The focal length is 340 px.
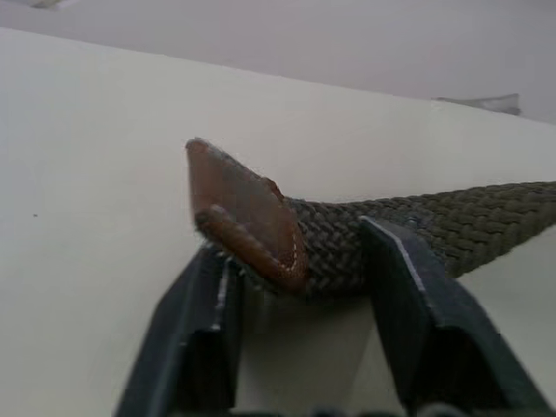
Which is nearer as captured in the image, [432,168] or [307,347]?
[307,347]

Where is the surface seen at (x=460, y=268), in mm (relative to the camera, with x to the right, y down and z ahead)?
(51, 18, 92)

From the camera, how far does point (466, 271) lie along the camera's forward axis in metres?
0.093

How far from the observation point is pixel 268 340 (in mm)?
92

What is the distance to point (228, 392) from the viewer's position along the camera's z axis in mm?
67

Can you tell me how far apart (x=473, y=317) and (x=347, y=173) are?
0.236 feet

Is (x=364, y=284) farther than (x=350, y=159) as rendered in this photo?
No

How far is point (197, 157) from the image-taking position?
0.073 metres

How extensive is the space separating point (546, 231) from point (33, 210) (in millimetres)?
160

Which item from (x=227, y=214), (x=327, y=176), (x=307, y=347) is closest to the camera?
(x=227, y=214)

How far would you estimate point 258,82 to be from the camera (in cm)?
16.1

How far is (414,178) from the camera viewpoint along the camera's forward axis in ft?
0.406

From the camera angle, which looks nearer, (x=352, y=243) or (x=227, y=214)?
(x=227, y=214)

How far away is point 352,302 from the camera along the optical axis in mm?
93

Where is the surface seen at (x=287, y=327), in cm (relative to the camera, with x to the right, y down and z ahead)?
(0.4, 3.4, 9.4)

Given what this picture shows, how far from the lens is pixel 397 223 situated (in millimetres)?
96

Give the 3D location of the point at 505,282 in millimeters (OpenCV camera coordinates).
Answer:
(71, 24, 103)

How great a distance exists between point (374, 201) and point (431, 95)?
76mm

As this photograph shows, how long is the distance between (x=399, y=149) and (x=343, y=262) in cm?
6.5

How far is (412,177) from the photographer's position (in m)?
0.124

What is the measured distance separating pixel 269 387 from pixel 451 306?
4.7 cm

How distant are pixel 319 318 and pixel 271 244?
3.6cm

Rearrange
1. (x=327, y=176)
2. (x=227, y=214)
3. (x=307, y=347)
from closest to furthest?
(x=227, y=214) < (x=307, y=347) < (x=327, y=176)
